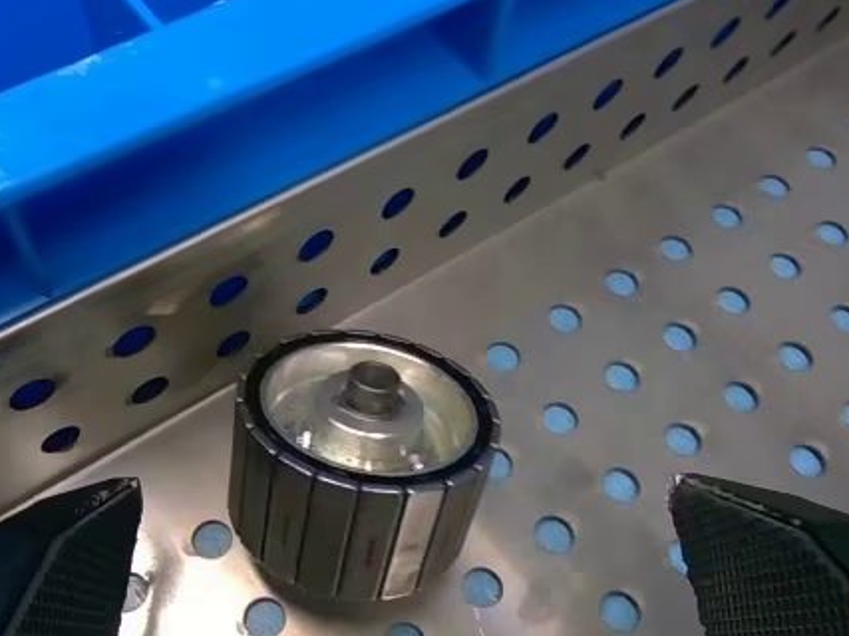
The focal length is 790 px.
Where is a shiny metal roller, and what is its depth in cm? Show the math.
Location: (364, 434)
Edges: (353, 600), (373, 334)
Apparent size = sqrt((373 - 353)^2 + (600 - 334)^2) = 267 px
Physical size: about 3.9 cm
Depth = focal length * physical size / apparent size = 790 * 3.9 / 267 = 11.5 cm
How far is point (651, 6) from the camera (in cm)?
13.2
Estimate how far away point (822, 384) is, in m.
0.15
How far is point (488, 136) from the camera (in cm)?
12.9
